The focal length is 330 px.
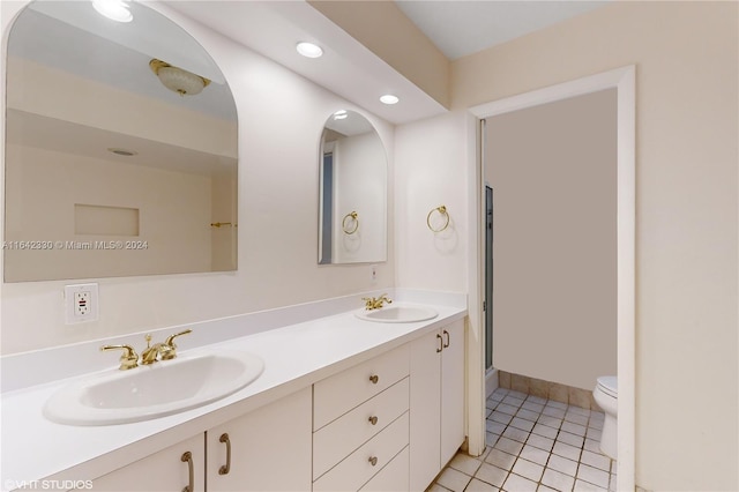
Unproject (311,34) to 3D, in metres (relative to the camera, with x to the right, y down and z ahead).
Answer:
(-0.23, -0.85, 1.31)

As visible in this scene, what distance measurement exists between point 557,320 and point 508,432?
1035 millimetres

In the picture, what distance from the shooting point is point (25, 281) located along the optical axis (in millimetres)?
905

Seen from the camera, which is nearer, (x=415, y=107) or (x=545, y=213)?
(x=415, y=107)

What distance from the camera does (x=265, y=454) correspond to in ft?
2.92

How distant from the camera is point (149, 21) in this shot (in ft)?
3.71

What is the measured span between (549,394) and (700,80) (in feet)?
7.67

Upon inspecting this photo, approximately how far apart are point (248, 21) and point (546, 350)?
9.88 feet

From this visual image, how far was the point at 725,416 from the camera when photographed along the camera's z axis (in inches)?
53.8

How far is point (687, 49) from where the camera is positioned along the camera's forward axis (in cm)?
144

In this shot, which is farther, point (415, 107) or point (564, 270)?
point (564, 270)

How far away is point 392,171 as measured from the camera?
2322 millimetres

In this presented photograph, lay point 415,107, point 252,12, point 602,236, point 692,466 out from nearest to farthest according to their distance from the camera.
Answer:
point 252,12
point 692,466
point 415,107
point 602,236

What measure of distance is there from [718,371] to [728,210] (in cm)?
68

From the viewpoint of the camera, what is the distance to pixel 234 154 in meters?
1.37

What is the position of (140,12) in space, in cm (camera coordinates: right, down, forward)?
(-78, -79, 111)

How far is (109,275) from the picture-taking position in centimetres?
104

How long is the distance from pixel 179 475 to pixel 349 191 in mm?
1546

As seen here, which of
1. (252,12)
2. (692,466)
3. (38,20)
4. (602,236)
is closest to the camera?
(38,20)

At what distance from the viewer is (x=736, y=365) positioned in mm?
1351

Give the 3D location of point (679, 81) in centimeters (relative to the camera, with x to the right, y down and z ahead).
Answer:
(138, -73, 145)

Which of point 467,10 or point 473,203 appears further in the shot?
point 473,203

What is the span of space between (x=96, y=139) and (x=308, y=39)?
863 millimetres
